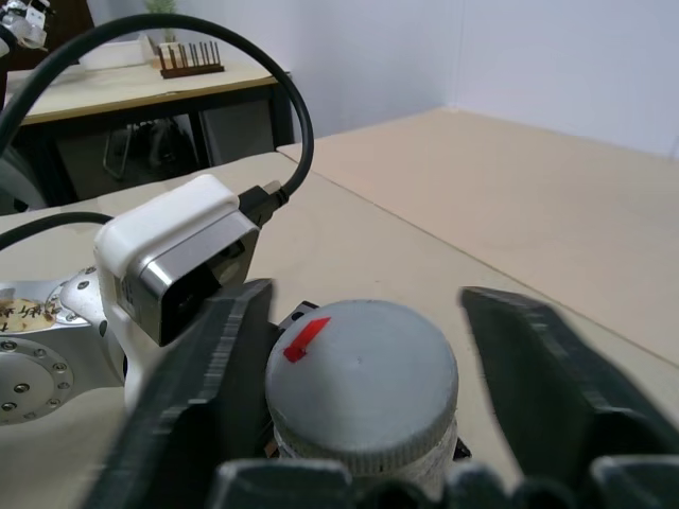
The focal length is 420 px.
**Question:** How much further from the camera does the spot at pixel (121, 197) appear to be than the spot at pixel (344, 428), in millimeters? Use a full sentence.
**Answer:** In this image, the spot at pixel (121, 197) is behind the spot at pixel (344, 428) by roughly 458 mm.

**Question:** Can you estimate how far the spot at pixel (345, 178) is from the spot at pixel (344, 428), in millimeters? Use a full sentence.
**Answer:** The real-world distance between the spot at pixel (344, 428) and the spot at pixel (345, 178) is approximately 489 mm.

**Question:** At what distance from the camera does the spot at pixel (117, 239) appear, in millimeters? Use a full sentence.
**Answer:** The estimated depth of the spot at pixel (117, 239) from the camera is 116 mm.

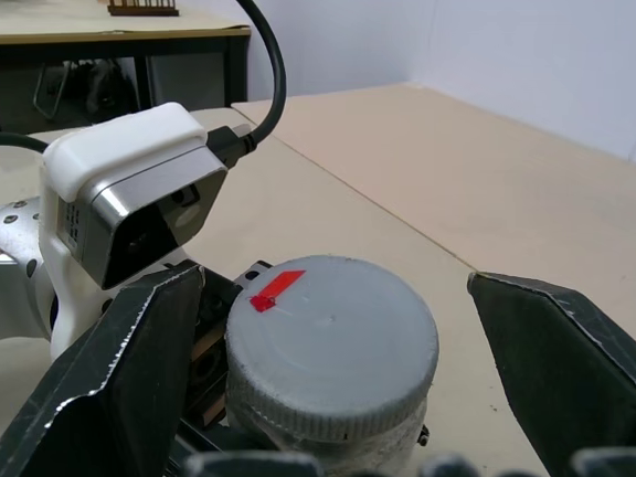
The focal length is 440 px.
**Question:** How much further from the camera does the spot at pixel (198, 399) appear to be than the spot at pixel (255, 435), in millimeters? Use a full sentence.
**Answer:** In this image, the spot at pixel (198, 399) is behind the spot at pixel (255, 435) by roughly 48 mm.

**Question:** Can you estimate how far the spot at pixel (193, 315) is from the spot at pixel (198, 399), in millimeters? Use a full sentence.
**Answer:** The real-world distance between the spot at pixel (198, 399) and the spot at pixel (193, 315) is approximately 53 mm.

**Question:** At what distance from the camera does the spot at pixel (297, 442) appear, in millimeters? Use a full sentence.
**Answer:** The estimated depth of the spot at pixel (297, 442) from the camera is 86 mm.

